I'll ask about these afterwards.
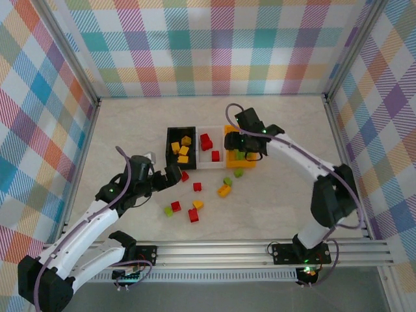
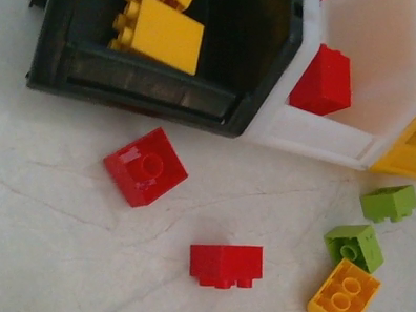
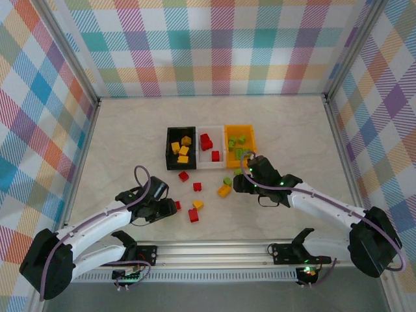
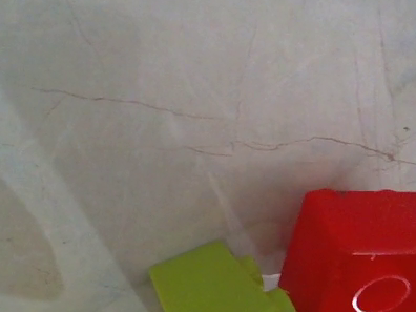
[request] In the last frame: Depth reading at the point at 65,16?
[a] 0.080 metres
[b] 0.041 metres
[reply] a
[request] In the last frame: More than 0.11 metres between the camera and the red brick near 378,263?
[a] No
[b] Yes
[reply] a
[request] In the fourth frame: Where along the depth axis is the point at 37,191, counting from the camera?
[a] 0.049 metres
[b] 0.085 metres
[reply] b
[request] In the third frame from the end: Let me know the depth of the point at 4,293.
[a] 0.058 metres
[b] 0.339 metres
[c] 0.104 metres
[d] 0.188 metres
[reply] d
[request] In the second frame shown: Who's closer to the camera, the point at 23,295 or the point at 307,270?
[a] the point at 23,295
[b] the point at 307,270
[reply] a
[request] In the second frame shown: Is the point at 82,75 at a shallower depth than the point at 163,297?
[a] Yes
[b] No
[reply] a
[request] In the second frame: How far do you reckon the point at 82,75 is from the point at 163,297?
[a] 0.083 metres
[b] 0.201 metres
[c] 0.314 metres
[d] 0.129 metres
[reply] d
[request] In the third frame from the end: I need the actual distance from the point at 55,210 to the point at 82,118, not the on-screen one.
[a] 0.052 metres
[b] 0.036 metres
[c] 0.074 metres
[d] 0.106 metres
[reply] a
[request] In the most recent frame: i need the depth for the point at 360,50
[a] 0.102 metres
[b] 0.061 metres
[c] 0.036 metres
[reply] a
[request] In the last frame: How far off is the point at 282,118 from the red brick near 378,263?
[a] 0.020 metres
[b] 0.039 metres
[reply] b
